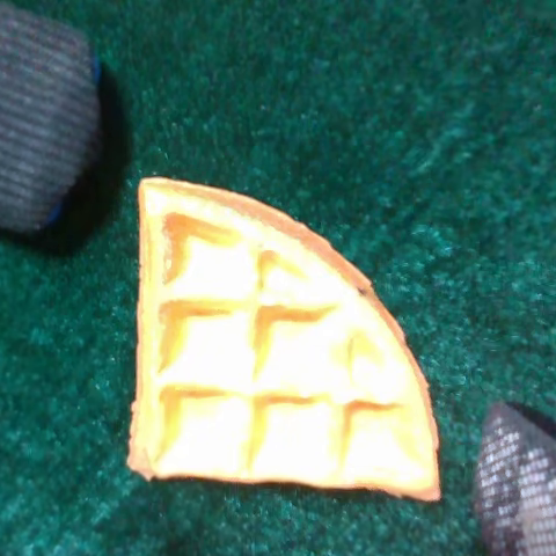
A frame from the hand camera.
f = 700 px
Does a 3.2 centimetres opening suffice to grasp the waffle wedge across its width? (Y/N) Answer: N
